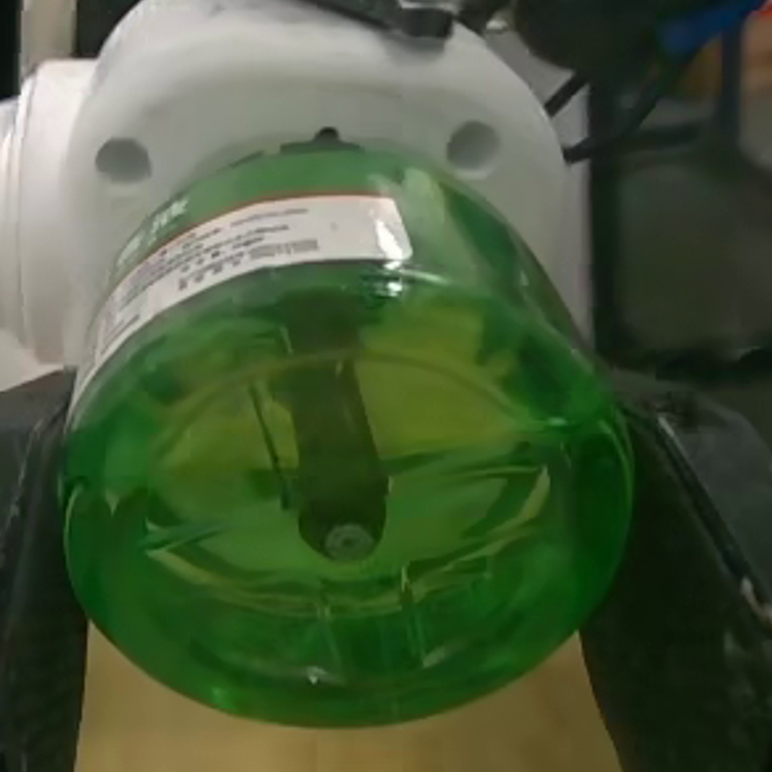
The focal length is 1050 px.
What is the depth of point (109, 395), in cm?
7.2
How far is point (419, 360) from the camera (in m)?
0.070
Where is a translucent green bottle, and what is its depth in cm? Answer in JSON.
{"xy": [347, 466], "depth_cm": 7.3}
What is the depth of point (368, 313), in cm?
6.9
